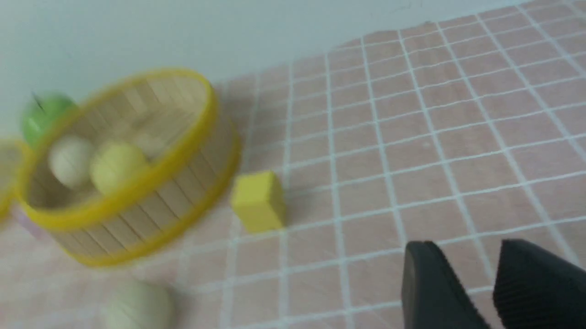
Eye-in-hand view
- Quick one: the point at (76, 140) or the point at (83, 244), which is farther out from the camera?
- the point at (76, 140)
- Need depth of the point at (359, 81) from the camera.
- around 47.3 cm
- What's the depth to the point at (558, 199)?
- around 29.0 cm
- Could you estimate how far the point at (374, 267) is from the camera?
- around 28.8 cm
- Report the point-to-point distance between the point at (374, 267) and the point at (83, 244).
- around 24.7 cm
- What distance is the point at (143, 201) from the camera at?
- around 34.4 cm
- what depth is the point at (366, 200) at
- around 33.6 cm
